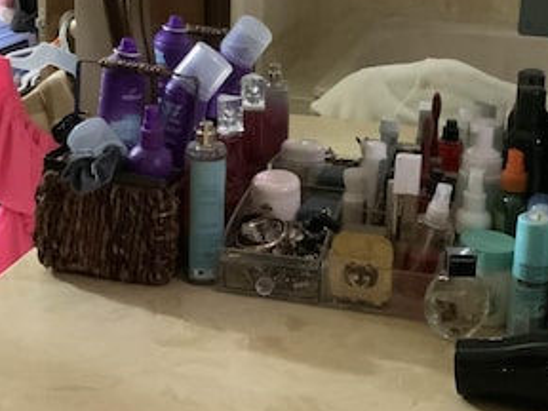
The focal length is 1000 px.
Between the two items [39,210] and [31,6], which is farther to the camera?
[31,6]

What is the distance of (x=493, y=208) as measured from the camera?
1.22 m

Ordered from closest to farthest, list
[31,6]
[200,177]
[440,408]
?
[440,408], [200,177], [31,6]

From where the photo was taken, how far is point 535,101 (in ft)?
4.17

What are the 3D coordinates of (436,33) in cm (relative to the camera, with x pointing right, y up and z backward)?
(23, 24, -138)

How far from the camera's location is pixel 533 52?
4.37 ft

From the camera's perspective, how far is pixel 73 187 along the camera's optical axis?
1164mm

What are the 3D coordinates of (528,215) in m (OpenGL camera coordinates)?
(0.27, -0.01, -1.08)

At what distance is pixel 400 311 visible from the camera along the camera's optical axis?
115cm

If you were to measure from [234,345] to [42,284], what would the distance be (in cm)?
27

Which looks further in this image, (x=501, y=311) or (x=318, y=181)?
(x=318, y=181)

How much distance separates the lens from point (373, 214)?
1269mm

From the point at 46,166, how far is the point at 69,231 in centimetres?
8

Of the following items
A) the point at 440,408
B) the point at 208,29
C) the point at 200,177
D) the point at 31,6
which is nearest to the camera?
the point at 440,408

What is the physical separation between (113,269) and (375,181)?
347mm

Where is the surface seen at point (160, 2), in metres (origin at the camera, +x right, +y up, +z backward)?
(-0.17, 0.30, -1.49)

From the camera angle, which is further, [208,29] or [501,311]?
[208,29]

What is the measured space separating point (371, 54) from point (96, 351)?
62 centimetres

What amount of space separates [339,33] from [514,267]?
0.50m

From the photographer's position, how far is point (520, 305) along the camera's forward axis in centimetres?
108

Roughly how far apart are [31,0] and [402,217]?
1.27 meters

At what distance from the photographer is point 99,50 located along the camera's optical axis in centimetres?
158

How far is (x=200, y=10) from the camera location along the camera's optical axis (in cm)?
155
